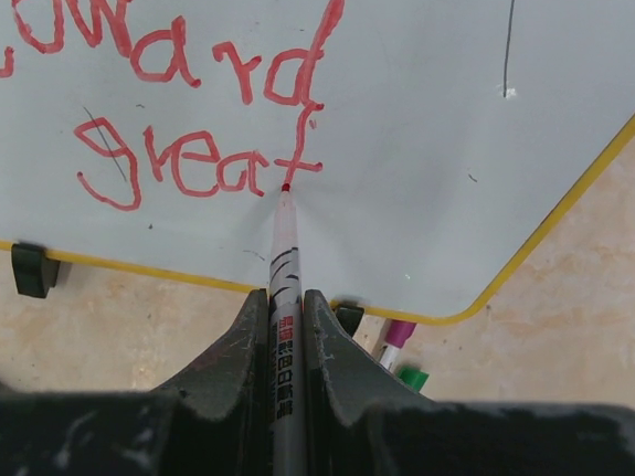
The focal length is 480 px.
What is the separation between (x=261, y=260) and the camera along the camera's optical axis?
0.22 metres

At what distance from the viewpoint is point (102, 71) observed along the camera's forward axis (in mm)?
152

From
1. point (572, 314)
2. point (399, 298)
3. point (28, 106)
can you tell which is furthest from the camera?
point (572, 314)

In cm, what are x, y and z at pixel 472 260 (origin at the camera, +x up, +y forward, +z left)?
(-1.0, 21.8, -7.0)

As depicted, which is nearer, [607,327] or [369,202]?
[369,202]

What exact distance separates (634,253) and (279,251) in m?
0.25

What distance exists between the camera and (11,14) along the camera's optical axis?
0.458ft

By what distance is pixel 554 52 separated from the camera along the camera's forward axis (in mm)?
150

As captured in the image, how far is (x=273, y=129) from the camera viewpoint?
16.9cm

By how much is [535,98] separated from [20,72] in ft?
0.56

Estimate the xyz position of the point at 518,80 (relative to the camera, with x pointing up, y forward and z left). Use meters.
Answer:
(0.051, 0.156, -0.065)

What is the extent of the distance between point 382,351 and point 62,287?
0.17 m

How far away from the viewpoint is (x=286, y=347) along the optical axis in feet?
0.36

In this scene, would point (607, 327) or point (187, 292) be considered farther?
point (607, 327)

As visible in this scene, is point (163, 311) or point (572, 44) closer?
point (572, 44)

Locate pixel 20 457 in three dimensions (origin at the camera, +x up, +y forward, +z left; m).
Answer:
(-0.015, 0.031, 0.020)

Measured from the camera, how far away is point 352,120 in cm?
16.6

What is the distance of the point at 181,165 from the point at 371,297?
0.369 ft

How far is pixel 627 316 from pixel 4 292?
35.7 centimetres

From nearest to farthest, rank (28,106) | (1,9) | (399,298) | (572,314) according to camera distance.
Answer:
(1,9) → (28,106) → (399,298) → (572,314)

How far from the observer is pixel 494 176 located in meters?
0.18

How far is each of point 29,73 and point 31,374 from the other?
16.2cm

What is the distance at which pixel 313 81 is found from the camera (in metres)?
0.16
